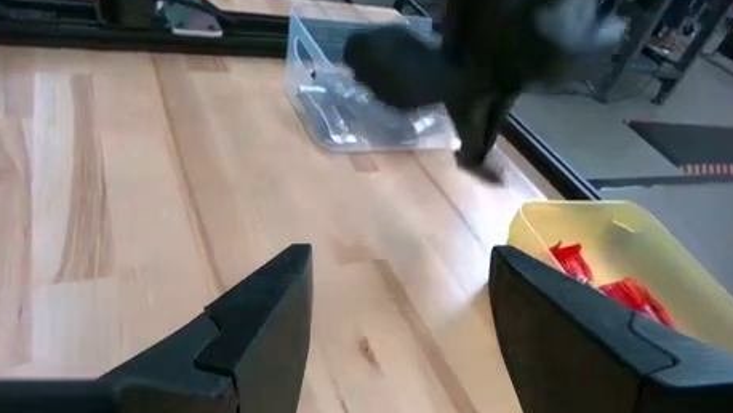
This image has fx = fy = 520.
camera range to the spot at pixel (84, 300):
288 millimetres
the spot at pixel (600, 47) depth:
286 millimetres
viewer distance to the spot at pixel (724, 175):
2828 millimetres
point-to-point distance the spot at pixel (724, 175)–the spot at pixel (410, 240):
3102 millimetres
depth of the spot at pixel (237, 15):
571 millimetres
